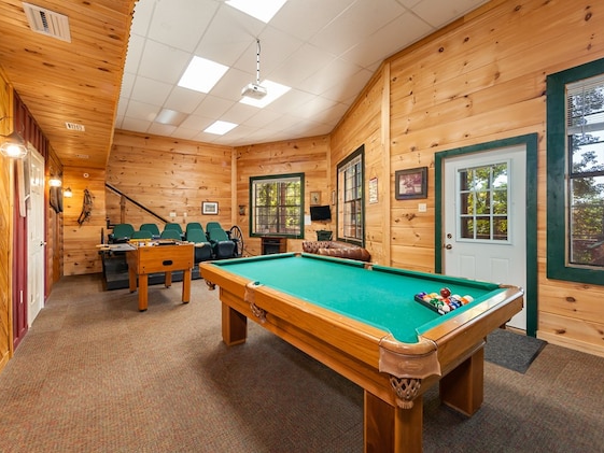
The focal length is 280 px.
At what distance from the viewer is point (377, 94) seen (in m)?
4.24

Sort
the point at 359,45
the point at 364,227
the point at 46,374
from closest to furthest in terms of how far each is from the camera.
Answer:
1. the point at 46,374
2. the point at 359,45
3. the point at 364,227

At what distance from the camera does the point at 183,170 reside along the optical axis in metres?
7.65

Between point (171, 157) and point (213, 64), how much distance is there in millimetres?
4210

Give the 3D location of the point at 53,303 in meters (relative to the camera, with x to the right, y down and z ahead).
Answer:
(-3.46, 1.08, 4.03)

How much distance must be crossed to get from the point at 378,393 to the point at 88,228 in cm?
719

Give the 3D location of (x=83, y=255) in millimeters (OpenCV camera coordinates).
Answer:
(-4714, 627, 6238)

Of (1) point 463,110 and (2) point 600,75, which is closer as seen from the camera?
(2) point 600,75

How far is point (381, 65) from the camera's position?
399 cm

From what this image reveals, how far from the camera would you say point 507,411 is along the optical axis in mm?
1694

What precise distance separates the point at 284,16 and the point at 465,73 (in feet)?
6.75

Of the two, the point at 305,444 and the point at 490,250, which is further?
the point at 490,250

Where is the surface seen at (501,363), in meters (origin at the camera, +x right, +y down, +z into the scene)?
(1.62, 1.11, 2.26)

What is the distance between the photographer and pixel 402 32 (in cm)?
329

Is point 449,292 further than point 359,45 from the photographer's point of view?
No

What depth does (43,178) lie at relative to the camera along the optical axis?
4.08 m

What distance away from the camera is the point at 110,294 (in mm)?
4529

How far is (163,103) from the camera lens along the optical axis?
208 inches

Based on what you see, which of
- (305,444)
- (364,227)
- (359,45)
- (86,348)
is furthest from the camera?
(364,227)

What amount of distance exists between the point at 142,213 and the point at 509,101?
7.55 m

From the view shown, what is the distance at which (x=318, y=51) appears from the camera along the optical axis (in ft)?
11.8

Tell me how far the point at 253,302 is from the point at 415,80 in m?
3.41

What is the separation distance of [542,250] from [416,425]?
2.44 metres
